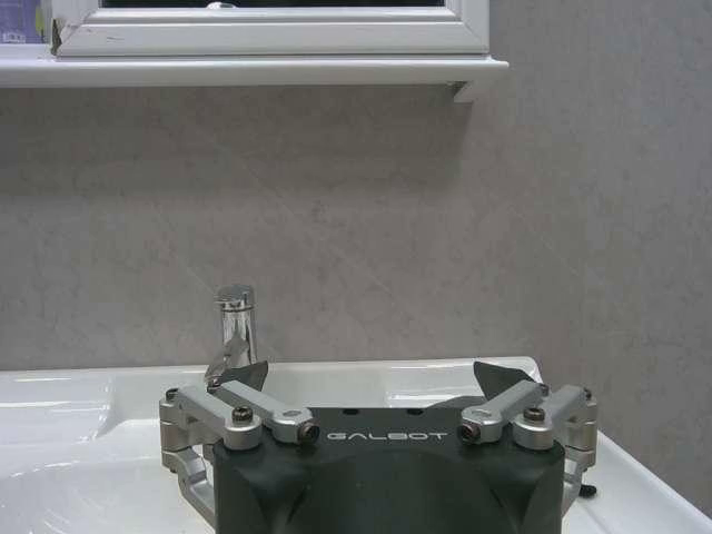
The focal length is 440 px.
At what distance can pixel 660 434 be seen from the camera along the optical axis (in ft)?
2.04

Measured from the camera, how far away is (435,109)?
56.8 centimetres

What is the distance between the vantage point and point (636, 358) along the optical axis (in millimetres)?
611

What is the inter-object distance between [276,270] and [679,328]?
572mm

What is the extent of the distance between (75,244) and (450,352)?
20.81 inches

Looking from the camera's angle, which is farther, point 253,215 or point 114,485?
point 253,215

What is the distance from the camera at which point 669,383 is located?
24.23 inches

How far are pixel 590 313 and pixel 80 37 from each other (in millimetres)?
705

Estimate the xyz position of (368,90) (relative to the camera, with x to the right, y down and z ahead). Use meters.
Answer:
(0.024, -0.234, 0.563)

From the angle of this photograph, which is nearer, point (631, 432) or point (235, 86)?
point (235, 86)

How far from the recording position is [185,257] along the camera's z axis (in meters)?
0.58

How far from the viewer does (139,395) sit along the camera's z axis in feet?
1.87

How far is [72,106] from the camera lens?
557mm

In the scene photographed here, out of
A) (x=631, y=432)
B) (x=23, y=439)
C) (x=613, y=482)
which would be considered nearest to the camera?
(x=613, y=482)

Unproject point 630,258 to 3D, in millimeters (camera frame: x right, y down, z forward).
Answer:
(388, -16, 596)

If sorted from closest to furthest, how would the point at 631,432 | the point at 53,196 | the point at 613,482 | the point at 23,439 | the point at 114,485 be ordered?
the point at 613,482 < the point at 114,485 < the point at 23,439 < the point at 53,196 < the point at 631,432

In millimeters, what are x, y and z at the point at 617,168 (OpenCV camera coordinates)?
(362, -138, 583)

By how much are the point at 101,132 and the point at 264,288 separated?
293 millimetres

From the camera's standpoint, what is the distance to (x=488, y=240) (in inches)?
23.16

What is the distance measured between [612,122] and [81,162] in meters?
0.71

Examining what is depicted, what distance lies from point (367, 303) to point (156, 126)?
14.29 inches

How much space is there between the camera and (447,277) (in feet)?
1.94

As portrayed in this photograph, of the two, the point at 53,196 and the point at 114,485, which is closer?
the point at 114,485
